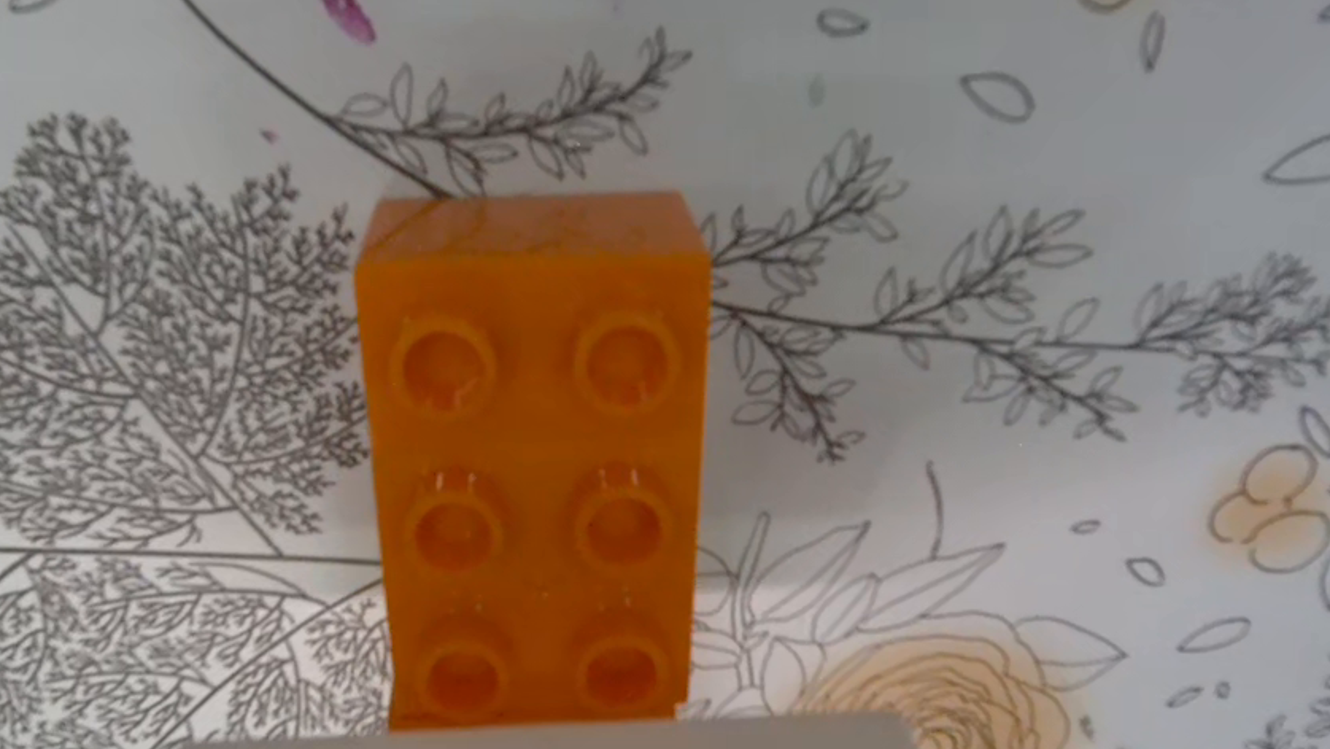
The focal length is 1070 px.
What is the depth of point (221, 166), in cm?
10.7
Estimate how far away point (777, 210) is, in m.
0.11
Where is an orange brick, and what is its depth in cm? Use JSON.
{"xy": [539, 307], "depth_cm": 9.3}
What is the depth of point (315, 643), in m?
0.13
